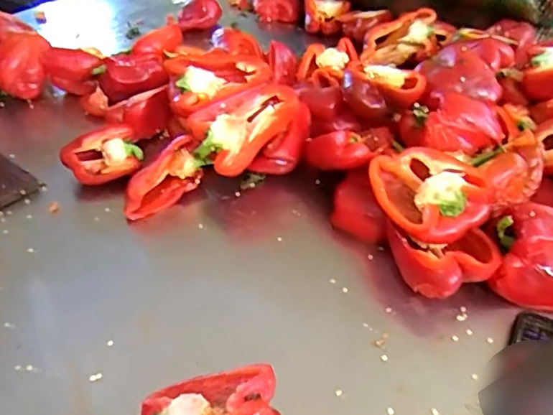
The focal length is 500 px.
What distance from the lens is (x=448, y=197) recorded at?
450 mm

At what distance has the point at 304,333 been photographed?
43.9cm

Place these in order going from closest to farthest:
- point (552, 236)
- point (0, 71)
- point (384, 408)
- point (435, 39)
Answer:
point (384, 408) → point (552, 236) → point (0, 71) → point (435, 39)

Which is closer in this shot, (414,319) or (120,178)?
(414,319)

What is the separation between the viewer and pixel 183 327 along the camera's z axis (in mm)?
459

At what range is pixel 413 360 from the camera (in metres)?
0.416

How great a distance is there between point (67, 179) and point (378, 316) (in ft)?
1.269

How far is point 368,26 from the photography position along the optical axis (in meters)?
0.858

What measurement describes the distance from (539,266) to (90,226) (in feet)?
1.473

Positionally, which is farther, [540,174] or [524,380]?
[540,174]

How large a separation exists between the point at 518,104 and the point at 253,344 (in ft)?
1.553

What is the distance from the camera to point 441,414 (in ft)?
1.255

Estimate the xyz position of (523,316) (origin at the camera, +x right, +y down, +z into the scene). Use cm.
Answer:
(21.9, 9.6, 44.0)

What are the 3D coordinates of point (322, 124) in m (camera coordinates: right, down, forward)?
(0.057, -0.102, 0.612)

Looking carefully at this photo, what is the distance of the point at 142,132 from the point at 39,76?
23.9 cm

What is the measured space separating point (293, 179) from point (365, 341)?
0.225 meters

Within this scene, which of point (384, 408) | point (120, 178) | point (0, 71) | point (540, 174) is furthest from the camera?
point (0, 71)

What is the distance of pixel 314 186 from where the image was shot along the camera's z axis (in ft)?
1.916

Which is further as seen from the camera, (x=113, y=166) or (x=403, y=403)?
(x=113, y=166)

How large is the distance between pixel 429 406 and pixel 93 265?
346 mm

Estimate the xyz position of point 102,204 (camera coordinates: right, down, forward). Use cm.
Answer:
(-19.8, -0.3, 56.5)

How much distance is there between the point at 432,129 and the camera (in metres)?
0.517

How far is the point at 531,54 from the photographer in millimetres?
673
